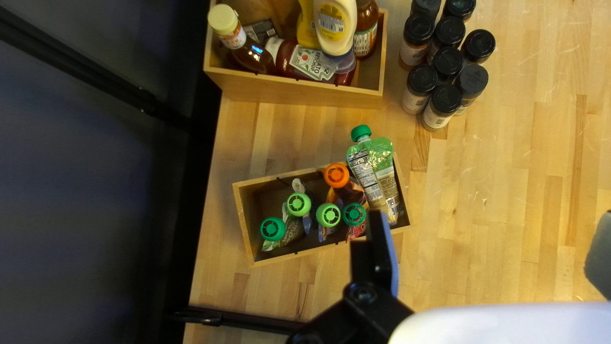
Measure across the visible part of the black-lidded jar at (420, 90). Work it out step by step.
Real span ≈ 3.9 cm
Edge pixels: (406, 83), (430, 95)
Apparent span = √((430 − 406)² + (95 − 83)²) = 27 px
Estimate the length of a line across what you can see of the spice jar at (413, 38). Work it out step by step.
Real span ≈ 4.1 cm
Edge pixels: (403, 35), (429, 43)
Apparent span = √((429 − 403)² + (43 − 35)²) = 27 px
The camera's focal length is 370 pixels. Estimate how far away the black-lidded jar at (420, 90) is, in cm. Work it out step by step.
Depth = focal length × real span / apparent span = 370 × 3.9 / 27 = 53.4 cm
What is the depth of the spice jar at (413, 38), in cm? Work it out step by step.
Depth = focal length × real span / apparent span = 370 × 4.1 / 27 = 56.2 cm
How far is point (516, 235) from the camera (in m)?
0.620
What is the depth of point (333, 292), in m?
0.631
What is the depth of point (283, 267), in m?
0.641
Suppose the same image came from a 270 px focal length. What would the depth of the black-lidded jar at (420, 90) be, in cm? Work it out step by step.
Depth = focal length × real span / apparent span = 270 × 3.9 / 27 = 39.0 cm
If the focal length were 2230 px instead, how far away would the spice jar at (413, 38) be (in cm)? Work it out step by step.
Depth = focal length × real span / apparent span = 2230 × 4.1 / 27 = 338.6 cm
